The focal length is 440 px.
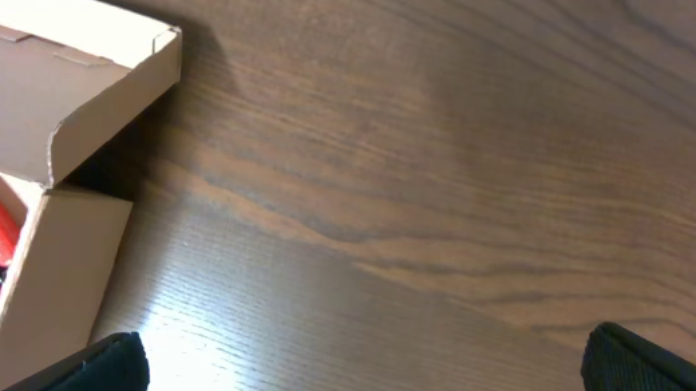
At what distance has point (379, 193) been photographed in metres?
0.328

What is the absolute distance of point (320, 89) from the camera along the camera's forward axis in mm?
332

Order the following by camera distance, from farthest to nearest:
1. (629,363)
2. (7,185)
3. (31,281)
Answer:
(7,185)
(31,281)
(629,363)

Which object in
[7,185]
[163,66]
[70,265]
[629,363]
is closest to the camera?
[629,363]

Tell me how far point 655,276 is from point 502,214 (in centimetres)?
12.9

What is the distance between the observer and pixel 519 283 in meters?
0.325

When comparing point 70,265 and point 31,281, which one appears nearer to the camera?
point 31,281

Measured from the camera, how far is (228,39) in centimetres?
33.3

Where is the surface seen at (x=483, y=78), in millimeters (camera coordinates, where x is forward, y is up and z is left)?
(335, 90, -105)

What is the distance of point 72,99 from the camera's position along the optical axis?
0.274 m

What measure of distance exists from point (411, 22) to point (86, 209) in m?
0.262

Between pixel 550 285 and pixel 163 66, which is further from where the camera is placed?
pixel 550 285

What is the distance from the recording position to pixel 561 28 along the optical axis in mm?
339

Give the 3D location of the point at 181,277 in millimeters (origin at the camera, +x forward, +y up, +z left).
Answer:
(321, -61, 123)

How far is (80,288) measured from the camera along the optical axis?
0.936ft

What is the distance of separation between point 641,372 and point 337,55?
300mm

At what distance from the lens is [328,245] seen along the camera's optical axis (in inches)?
12.77

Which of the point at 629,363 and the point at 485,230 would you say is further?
the point at 485,230

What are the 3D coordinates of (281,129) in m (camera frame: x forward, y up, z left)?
(0.329, 0.050, 0.050)

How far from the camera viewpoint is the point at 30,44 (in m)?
0.317

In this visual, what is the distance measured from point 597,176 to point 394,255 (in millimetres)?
170

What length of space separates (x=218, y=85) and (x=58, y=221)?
0.482ft

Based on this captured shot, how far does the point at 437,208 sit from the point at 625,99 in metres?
0.173
